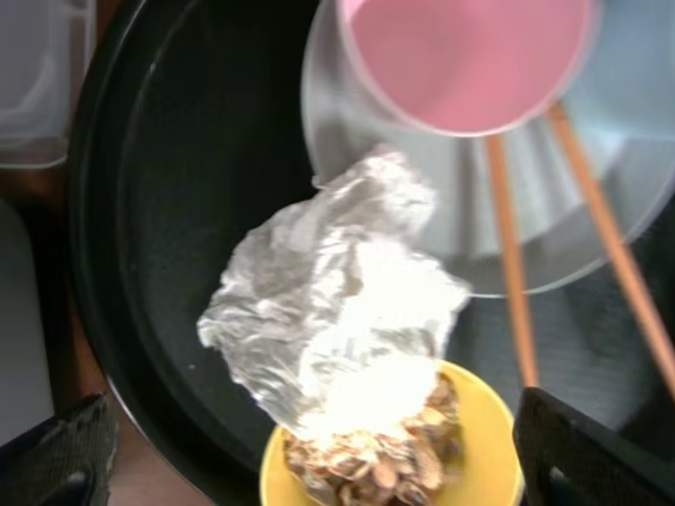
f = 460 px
Is the strip of image to the left of the pink cup narrower than the strip to its right?
Answer:
no
Should the camera swing right or left to carry the pink cup away from the centre of the view?
Answer:
left
If the yellow bowl @ (483, 484) were slid sideways to the nearer side edge of the photo, which edge would it reach, right or left?
Answer:
right
